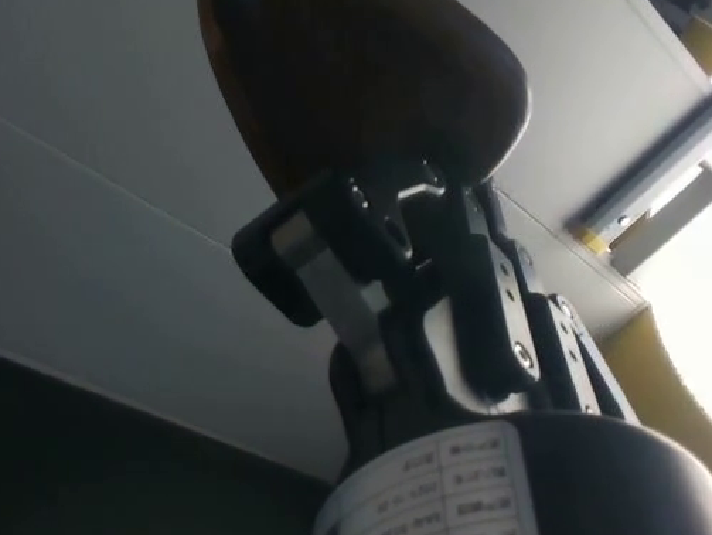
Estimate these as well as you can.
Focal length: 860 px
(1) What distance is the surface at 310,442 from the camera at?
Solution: 188.6cm.
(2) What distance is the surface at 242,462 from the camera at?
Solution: 182.9cm.
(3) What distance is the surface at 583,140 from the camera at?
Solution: 162.7cm.
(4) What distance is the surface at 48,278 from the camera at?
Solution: 139.9cm.
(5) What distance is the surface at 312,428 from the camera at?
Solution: 185.7cm.
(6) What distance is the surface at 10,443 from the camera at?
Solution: 142.8cm.
